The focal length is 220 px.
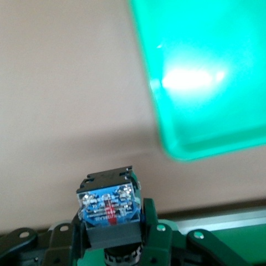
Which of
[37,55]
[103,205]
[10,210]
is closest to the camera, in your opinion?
[103,205]

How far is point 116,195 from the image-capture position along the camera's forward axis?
11.9 centimetres

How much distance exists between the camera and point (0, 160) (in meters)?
0.32

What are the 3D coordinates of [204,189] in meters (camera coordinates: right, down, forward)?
(0.100, 0.078, 0.296)

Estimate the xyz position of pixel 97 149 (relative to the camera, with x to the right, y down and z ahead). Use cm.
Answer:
(-4.9, 2.3, 30.2)

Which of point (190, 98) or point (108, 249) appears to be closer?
point (108, 249)

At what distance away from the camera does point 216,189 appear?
295mm

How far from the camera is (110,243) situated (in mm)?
123

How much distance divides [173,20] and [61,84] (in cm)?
17.2

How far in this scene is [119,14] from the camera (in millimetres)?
279

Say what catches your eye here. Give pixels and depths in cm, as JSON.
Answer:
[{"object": "black-and-blue push-button", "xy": [107, 208], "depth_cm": 12.0}]

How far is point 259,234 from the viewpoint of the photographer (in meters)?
0.23

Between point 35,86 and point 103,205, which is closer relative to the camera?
point 103,205

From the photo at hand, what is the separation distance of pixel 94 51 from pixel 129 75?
5.6 cm

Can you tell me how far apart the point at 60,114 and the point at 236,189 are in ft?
0.87

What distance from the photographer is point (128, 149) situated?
29.8 centimetres

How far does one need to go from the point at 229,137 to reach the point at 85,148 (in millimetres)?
195

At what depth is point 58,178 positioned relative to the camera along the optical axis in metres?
0.31
